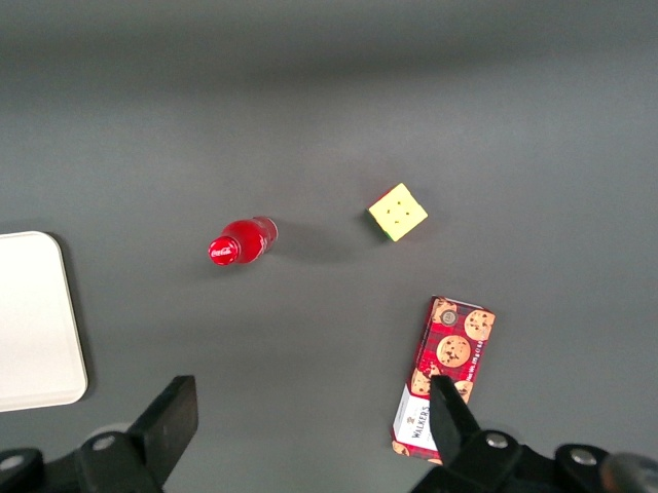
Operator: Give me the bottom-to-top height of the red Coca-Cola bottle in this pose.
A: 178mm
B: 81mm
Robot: A
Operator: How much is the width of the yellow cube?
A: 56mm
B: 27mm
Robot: A
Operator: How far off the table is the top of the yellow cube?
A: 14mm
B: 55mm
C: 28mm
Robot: B
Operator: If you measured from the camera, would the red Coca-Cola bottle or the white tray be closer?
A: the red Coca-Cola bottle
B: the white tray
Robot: A
